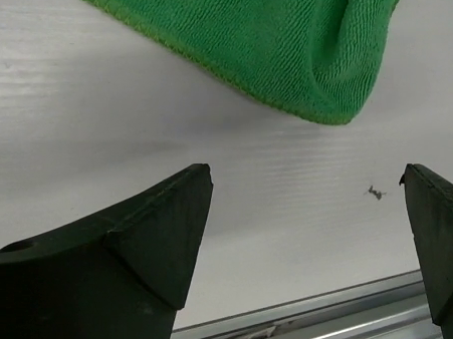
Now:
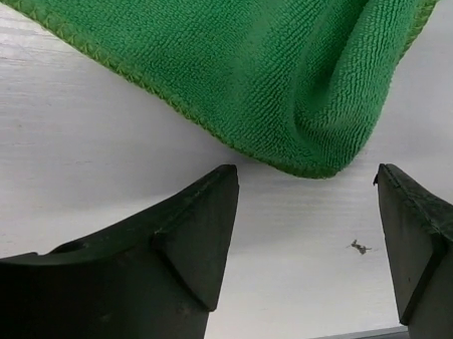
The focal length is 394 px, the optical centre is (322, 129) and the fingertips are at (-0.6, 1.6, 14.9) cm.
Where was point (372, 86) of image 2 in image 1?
[373, 35]
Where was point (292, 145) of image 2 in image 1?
[314, 93]
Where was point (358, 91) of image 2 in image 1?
[363, 40]
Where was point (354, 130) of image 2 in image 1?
[362, 78]
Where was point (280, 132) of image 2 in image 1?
[304, 82]
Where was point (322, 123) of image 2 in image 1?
[336, 74]
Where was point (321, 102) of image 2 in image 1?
[334, 54]
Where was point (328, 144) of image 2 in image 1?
[342, 94]
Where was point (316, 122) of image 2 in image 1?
[331, 73]
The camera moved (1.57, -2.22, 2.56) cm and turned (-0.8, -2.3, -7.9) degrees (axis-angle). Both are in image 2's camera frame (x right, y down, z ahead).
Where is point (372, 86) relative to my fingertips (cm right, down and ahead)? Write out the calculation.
Same point in image 1: (373, 35)
Lens distortion: small
With the camera's turn undone = (373, 35) rotated by (0.8, 2.3, 7.9) degrees = (402, 38)
Shift in y = 38 - 86 = -48 px
Pixels from centre = 38 - 129 = -91 px
Depth = (focal length * move down - pixels from centre * move ahead) / shift = (394 * (-2.22) - (-91) * 2.56) / (-48) = (-874.68 - (-232.96)) / (-48) = -641.72 / (-48) = 13.4 cm
Right of the camera = (x - centre x) * depth / focal length = (372 - 322) * 13.4 / 394 = 1.7 cm
Down from the camera = (y - centre y) * depth / focal length = (86 - 129) * 13.4 / 394 = -1.5 cm
From the fingertips = (right, down, depth) - fingertips = (1.7, -1.5, 13.4) - (-0.6, 1.6, 14.9) = (2.3, -3.1, -1.5) cm
If I closed now, would that point be between the fingertips? no
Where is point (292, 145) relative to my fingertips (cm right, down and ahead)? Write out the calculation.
Same point in image 1: (314, 93)
Lens distortion: small
With the camera's turn undone = (314, 93) rotated by (0.8, 2.3, 7.9) degrees = (335, 88)
Shift in y = 88 - 145 = -57 px
Pixels from centre = 88 - 129 = -41 px
Depth = (focal length * move down - pixels from centre * move ahead) / shift = (394 * (-2.22) - (-41) * 2.56) / (-57) = (-874.68 - (-104.96)) / (-57) = -769.72 / (-57) = 13.5 cm
Right of the camera = (x - centre x) * depth / focal length = (292 - 322) * 13.5 / 394 = -1.0 cm
Down from the camera = (y - centre y) * depth / focal length = (145 - 129) * 13.5 / 394 = 0.5 cm
From the fingertips = (right, down, depth) - fingertips = (-1.0, 0.5, 13.5) - (-0.6, 1.6, 14.9) = (-0.4, -1.1, -1.4) cm
If I closed now, would that point be between the fingertips? maybe
